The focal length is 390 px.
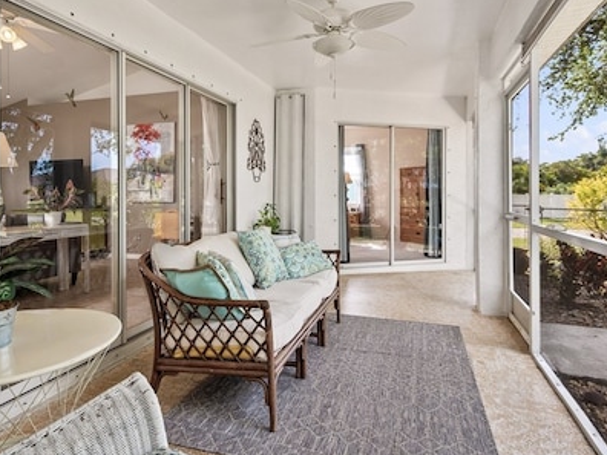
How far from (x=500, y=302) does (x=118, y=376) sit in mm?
3230

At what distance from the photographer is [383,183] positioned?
19.1ft

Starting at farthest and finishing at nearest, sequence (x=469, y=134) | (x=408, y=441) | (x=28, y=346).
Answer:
(x=469, y=134), (x=408, y=441), (x=28, y=346)

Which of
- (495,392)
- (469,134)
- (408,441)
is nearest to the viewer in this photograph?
(408,441)

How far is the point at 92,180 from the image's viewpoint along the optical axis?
8.66 feet

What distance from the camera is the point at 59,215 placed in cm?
250

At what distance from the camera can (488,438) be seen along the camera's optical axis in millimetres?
1938

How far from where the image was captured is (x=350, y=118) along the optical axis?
5.47m

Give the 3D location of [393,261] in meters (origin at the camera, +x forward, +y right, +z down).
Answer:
(5.84, 1.32, 0.47)

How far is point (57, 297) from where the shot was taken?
252 cm

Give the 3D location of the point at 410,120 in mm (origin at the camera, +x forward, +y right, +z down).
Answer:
(5665, 1576, -1617)

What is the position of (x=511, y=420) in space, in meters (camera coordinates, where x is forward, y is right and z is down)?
(2.09, 1.06, 0.97)

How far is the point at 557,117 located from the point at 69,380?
331cm

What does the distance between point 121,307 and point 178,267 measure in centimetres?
79

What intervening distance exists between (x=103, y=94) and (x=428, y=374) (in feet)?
9.46

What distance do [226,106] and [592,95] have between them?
345cm

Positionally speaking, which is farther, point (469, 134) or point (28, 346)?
point (469, 134)

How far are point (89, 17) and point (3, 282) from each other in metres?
1.90

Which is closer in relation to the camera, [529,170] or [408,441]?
[408,441]

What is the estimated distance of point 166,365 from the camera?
213 cm

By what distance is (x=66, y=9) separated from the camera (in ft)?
7.13

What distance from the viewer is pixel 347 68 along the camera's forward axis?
4438 mm

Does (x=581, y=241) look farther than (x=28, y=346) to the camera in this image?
Yes
